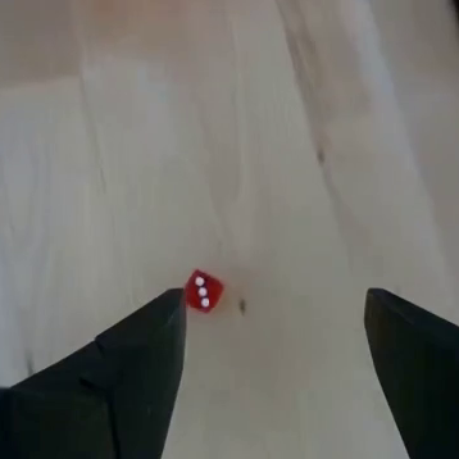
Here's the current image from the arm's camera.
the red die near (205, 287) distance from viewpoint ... 19.4 cm
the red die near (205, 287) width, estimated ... 1.7 cm
